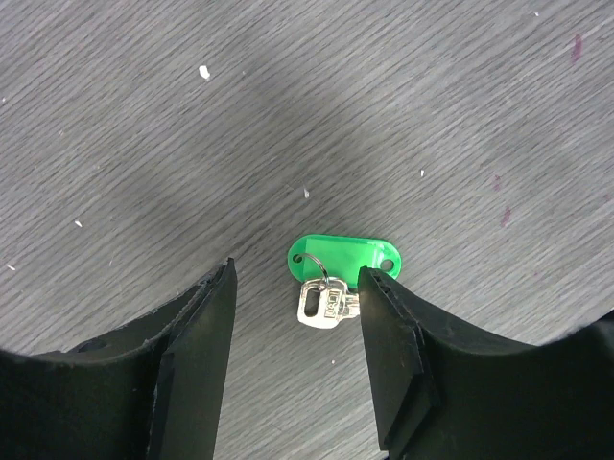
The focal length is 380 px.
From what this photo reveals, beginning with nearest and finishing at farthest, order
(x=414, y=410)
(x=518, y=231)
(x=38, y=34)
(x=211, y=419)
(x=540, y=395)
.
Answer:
(x=540, y=395), (x=414, y=410), (x=211, y=419), (x=38, y=34), (x=518, y=231)

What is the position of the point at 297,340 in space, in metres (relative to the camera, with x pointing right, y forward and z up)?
(-0.004, 0.168, -0.048)

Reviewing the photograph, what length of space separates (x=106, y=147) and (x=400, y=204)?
12.1 centimetres

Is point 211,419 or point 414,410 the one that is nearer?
point 414,410

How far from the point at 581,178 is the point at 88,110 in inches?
8.15

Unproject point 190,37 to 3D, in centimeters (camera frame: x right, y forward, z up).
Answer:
(-4.5, 14.3, 7.5)

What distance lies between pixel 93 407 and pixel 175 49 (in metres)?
0.134

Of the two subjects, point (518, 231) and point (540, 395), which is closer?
point (540, 395)

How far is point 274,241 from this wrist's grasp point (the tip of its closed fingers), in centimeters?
2.0

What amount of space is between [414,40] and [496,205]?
7.7 cm

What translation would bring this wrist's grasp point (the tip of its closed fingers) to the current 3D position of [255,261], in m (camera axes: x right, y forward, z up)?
(-0.019, 0.011, 0.006)

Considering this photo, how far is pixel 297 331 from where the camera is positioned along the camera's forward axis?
16.7 centimetres

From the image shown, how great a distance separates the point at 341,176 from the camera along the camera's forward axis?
0.511 feet

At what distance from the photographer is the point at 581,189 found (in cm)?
16.3

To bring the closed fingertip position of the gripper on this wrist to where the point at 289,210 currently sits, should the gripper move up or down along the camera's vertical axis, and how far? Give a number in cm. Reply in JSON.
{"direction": "up", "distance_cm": 2.7}

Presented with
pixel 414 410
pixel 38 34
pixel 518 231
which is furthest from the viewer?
pixel 518 231

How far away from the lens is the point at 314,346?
6.63 inches

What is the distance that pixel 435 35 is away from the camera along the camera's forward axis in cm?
14.9

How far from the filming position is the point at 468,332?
84mm

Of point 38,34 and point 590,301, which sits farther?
point 590,301

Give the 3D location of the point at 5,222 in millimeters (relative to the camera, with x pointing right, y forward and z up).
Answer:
(-123, 152, 4)

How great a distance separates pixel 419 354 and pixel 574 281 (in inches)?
5.33

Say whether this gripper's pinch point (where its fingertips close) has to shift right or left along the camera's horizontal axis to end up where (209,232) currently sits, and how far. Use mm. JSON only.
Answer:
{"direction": "left", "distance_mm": 37}

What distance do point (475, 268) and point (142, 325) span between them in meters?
0.138

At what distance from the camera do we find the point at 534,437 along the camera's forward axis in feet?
0.151

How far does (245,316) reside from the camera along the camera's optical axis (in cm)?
16.4

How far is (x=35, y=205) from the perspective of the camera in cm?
15.1
